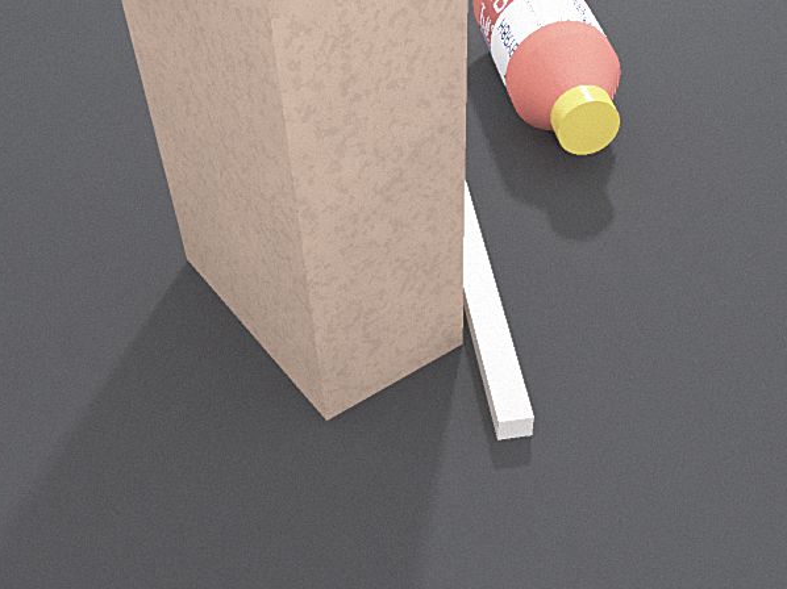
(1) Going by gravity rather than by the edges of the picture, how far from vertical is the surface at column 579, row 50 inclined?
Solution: Approx. 58°.
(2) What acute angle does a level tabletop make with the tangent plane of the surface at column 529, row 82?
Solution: Approx. 72°.
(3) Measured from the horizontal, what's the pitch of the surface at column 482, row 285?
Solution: Approx. 0°.
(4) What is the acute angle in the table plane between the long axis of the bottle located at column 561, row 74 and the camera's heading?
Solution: Approx. 7°.
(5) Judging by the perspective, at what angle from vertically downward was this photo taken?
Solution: Approx. 45°.
